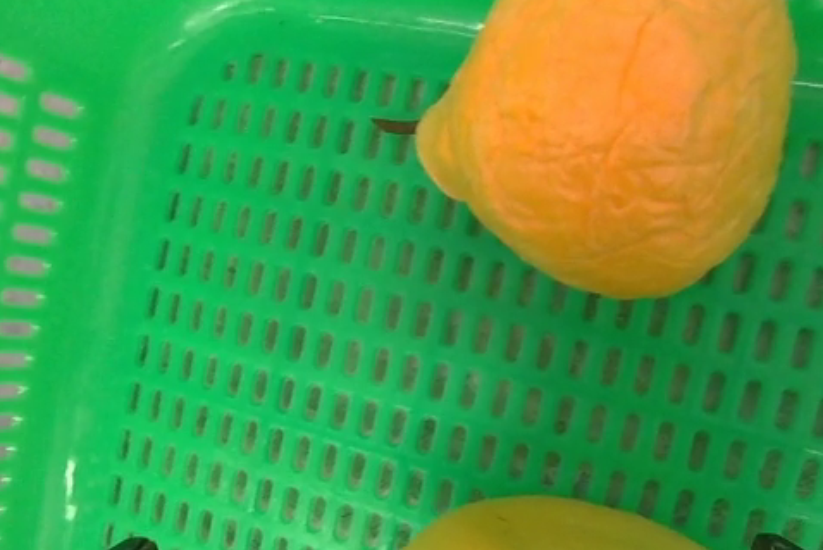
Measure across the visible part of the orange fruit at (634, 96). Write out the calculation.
Real size ≈ 4.6 cm
Edge pixels: (494, 7), (773, 185)
Size in pixels = sqrt((773 - 494)^2 + (185 - 7)^2) = 331 px
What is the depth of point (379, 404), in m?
0.145
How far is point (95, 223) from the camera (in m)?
0.154
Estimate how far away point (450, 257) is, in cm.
14.1
